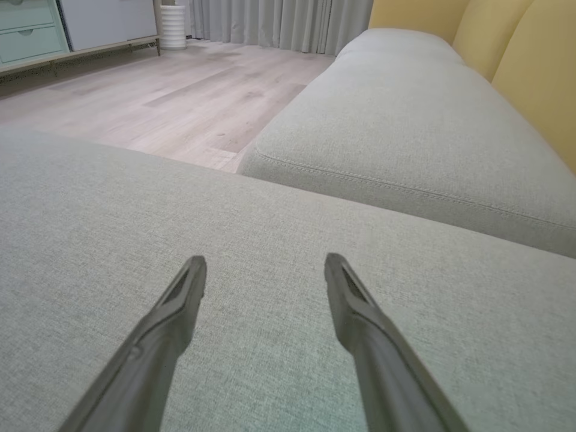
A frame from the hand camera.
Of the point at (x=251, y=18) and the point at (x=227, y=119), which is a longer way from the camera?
The point at (x=251, y=18).
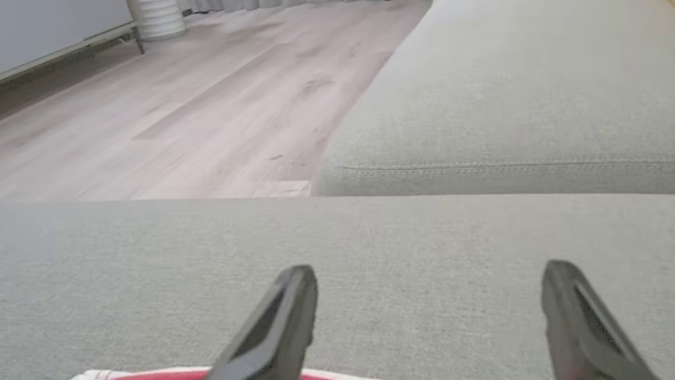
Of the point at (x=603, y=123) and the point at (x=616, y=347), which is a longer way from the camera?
The point at (x=603, y=123).
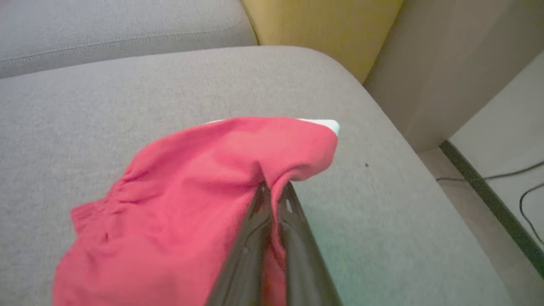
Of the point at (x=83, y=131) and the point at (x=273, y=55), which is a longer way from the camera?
The point at (x=273, y=55).
